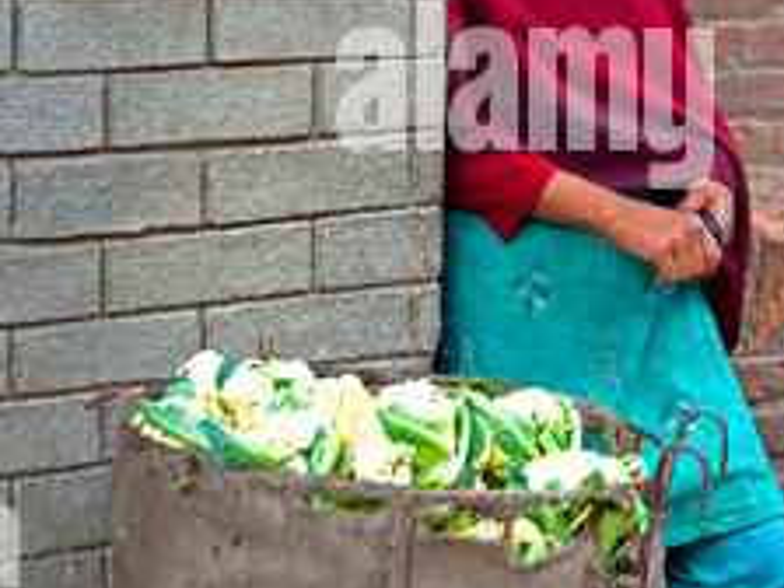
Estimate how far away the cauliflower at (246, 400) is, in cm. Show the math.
Opposite edges: (246, 361), (246, 431)
Real size ~ 8.7 cm
Size in pixels = 431 - 361 = 70 px
Focal length ~ 2210 px
Depth = focal length * real size / size in pixels = 2210 * 8.7 / 70 = 274.7 cm
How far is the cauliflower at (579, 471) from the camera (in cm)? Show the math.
Opposite edges: (524, 476), (632, 466)
Real size ~ 12.9 cm
Size in pixels = sqrt((632 - 524)**2 + (476 - 466)**2) = 108 px
Depth = focal length * real size / size in pixels = 2210 * 12.9 / 108 = 264.0 cm
